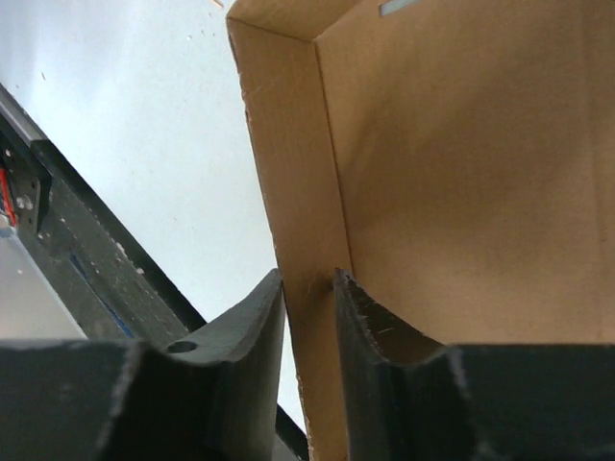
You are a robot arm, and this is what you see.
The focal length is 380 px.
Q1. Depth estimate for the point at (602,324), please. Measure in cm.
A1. Looks like 12.0 cm.

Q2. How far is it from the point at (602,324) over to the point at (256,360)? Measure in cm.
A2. It's about 11.7 cm.

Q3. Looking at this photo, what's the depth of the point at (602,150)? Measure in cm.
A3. Estimated at 11.1 cm.

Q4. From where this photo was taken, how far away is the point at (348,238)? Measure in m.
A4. Approximately 0.169 m.

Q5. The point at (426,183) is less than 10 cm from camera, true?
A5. nope

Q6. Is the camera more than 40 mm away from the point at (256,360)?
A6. yep

